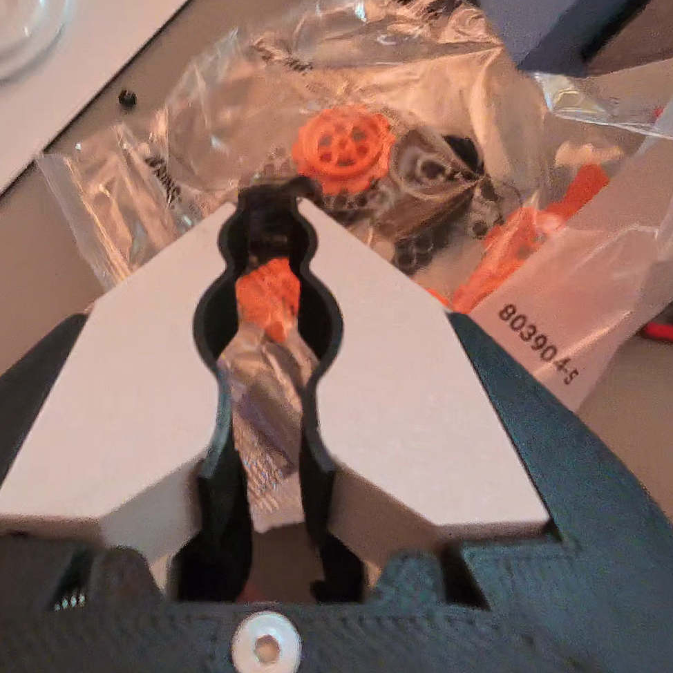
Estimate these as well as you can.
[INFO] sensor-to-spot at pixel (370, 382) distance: 84 millimetres.
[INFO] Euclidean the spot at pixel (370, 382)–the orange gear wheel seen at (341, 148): 138 millimetres.
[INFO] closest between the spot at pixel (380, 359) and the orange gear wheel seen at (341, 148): The spot at pixel (380, 359).
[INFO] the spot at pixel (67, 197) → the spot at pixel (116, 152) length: 26 millimetres.
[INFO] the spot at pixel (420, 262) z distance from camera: 191 millimetres.
